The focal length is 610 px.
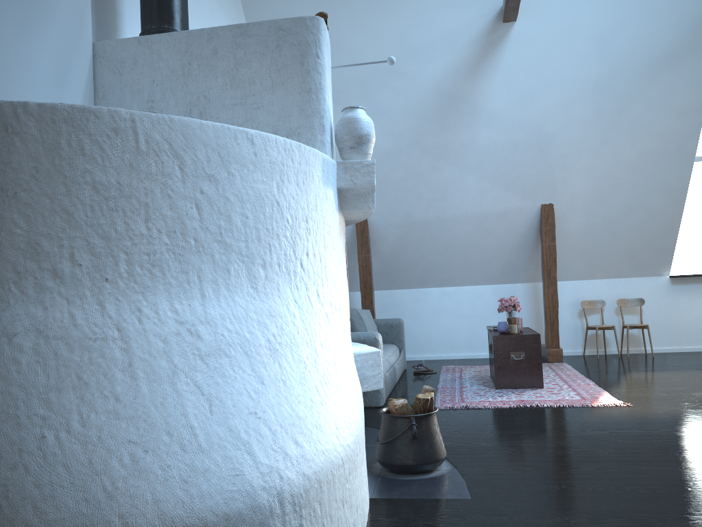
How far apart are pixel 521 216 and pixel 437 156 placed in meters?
1.30

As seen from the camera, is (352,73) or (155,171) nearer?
(155,171)

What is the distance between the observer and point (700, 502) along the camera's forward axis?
101 inches

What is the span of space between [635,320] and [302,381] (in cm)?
668

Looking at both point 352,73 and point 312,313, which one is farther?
point 352,73

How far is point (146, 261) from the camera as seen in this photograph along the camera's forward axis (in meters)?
1.96

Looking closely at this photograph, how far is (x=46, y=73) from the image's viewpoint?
2.73m

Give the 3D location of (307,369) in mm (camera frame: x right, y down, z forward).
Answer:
(-159, 387, 2223)

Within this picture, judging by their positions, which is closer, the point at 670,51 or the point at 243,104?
the point at 243,104

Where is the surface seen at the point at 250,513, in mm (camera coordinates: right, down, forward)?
(-274, 682, 1660)

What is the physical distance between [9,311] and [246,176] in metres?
0.90

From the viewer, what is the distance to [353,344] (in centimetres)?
353

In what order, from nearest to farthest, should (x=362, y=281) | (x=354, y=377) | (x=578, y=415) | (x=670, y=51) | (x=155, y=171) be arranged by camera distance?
1. (x=155, y=171)
2. (x=354, y=377)
3. (x=578, y=415)
4. (x=670, y=51)
5. (x=362, y=281)

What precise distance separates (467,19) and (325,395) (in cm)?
483

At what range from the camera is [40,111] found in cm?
185

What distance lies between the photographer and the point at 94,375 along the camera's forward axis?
174 centimetres

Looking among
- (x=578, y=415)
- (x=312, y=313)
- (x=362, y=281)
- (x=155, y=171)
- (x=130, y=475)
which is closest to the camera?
(x=130, y=475)

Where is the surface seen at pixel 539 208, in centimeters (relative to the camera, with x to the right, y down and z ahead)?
(222, -64, 719)

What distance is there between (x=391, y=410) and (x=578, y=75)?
14.7 feet

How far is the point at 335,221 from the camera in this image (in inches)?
112

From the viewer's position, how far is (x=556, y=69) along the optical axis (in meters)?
6.15

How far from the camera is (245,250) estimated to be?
2206 mm

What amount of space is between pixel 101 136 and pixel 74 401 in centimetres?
81
